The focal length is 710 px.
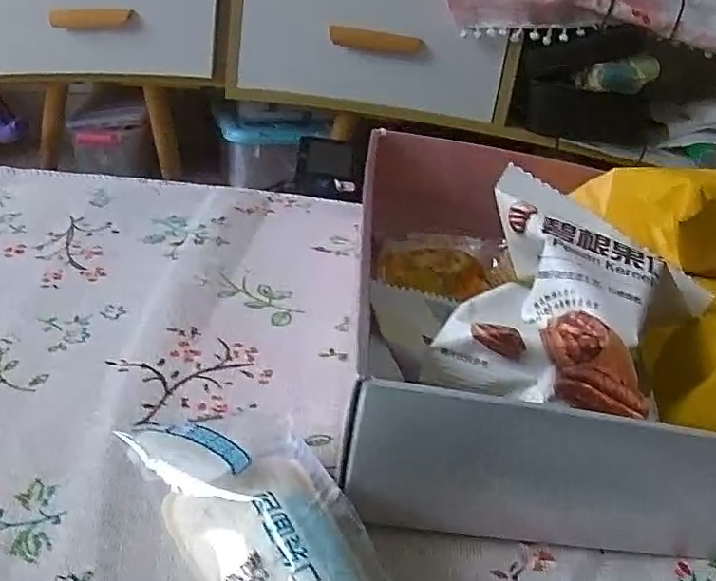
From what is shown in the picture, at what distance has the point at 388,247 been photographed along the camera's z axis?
0.286 m

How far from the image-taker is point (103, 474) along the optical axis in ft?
0.603

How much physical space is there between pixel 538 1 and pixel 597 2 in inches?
3.41

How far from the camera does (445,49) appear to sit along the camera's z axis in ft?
3.067

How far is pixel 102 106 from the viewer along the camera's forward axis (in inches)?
41.92

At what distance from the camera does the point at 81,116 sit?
1.058m

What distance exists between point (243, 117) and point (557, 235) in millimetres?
922

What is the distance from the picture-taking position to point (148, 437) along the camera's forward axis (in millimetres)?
176

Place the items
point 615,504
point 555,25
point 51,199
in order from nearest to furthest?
1. point 615,504
2. point 51,199
3. point 555,25

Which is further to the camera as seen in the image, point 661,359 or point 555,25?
point 555,25

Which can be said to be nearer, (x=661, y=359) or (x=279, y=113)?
(x=661, y=359)

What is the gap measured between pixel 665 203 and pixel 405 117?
2.556ft

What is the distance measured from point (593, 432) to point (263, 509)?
7.8 centimetres

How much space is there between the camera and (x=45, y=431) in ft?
0.638

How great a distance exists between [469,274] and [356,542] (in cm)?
13.5

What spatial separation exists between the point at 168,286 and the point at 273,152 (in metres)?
0.807

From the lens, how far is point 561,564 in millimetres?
175

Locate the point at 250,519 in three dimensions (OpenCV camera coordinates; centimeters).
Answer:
(-2.4, 5.0, 15.0)

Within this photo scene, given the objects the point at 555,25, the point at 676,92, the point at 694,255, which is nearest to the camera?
the point at 694,255

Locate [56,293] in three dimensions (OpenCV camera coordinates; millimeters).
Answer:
(-117, -2, 260)

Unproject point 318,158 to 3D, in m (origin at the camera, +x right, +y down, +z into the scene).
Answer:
(-0.051, -0.179, 0.943)

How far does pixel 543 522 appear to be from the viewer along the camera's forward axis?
174mm

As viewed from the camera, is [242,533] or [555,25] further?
[555,25]
